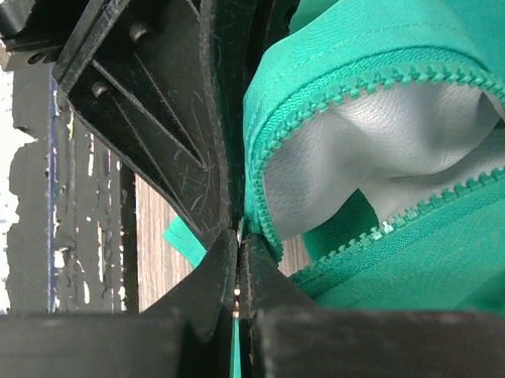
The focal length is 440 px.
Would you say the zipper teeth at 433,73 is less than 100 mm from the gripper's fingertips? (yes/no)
Yes.
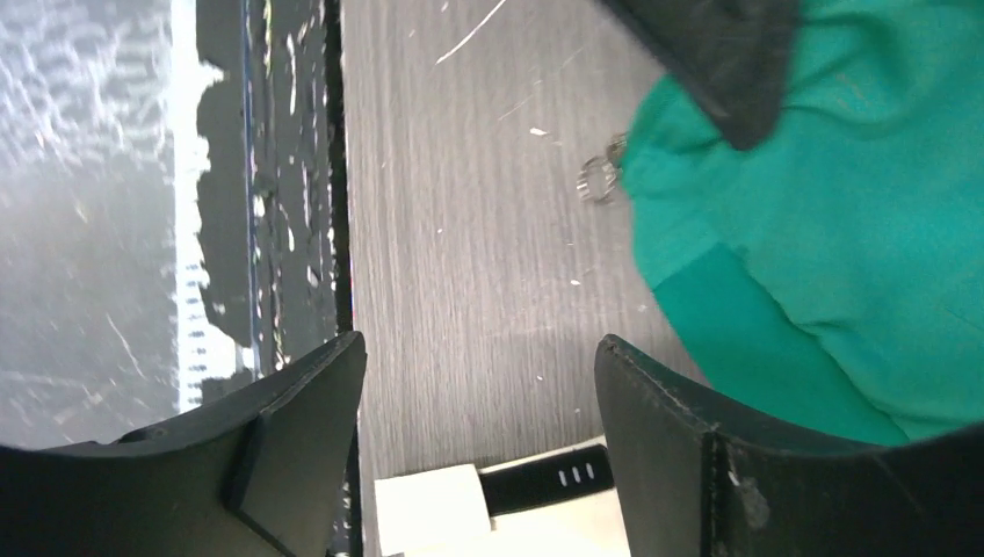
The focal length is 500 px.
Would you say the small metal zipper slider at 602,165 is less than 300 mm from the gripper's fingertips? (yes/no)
Yes.
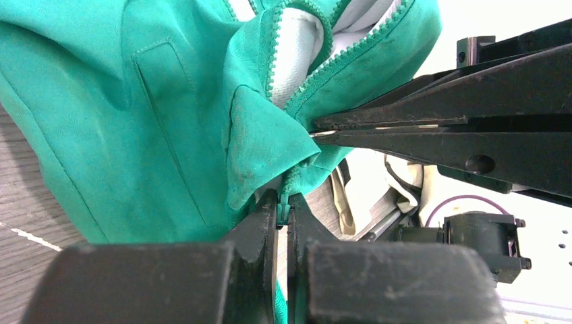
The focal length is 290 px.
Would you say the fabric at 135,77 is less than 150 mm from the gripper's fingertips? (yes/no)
Yes.
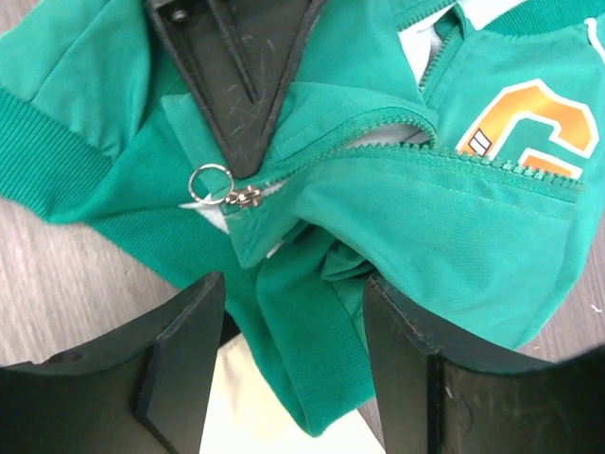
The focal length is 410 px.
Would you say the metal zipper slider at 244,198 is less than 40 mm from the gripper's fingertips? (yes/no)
No.
